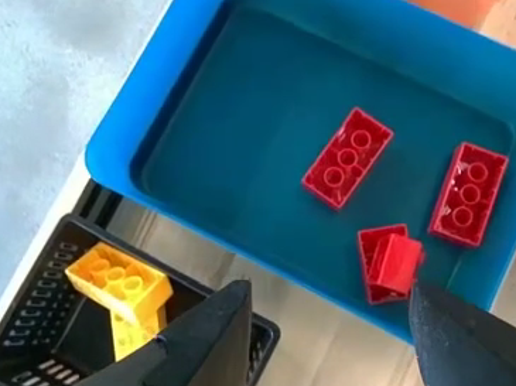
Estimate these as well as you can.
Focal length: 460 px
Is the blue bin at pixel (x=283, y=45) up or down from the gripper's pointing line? up
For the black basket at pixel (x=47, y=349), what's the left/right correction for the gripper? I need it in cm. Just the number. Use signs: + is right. -18.7
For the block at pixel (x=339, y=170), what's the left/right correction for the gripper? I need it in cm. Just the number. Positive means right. 1.9
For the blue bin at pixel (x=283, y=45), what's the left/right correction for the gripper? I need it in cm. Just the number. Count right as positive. -2.2
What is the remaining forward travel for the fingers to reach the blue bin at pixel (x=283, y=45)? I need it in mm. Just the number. 281
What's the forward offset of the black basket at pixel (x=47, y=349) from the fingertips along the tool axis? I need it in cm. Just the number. 17.4
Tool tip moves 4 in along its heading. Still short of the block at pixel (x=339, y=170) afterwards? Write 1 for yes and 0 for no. 1
